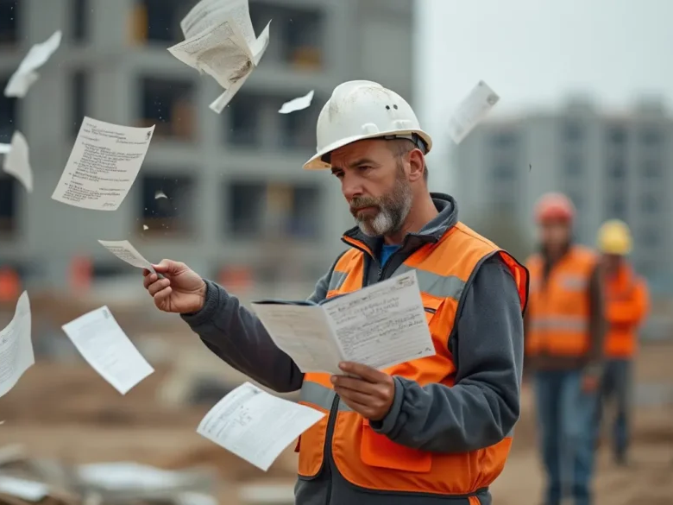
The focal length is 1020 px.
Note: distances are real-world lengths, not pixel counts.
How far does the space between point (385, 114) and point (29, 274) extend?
3449cm

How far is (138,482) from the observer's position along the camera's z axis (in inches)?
270

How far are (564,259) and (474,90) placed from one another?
12.6ft

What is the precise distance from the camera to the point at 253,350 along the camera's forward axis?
3.22m

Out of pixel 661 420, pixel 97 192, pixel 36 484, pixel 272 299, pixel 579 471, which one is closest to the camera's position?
pixel 272 299

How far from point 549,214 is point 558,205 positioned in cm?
11

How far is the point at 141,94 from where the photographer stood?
1360 inches

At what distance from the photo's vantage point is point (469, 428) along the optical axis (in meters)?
2.65

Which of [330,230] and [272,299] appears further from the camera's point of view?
[330,230]

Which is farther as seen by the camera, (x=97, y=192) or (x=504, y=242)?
(x=504, y=242)

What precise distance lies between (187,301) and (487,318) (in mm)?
947

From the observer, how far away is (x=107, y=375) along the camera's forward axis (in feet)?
10.8

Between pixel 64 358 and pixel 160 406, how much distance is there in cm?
604

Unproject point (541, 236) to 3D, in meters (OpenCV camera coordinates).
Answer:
(1.52, -0.12, 7.60)

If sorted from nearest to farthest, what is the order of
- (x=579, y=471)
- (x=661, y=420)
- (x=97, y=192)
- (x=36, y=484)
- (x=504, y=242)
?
(x=97, y=192), (x=36, y=484), (x=579, y=471), (x=661, y=420), (x=504, y=242)

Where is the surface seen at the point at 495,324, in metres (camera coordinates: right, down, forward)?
(0.43, 0.19, 2.74)

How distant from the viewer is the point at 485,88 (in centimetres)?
377

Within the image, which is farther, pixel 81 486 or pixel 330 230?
pixel 330 230

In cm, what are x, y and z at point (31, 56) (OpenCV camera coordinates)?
(-122, -79, 407)

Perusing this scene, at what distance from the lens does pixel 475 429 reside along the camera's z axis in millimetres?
2665

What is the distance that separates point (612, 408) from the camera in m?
11.6

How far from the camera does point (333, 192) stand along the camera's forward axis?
40317mm

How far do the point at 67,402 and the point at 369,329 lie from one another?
13.2 metres
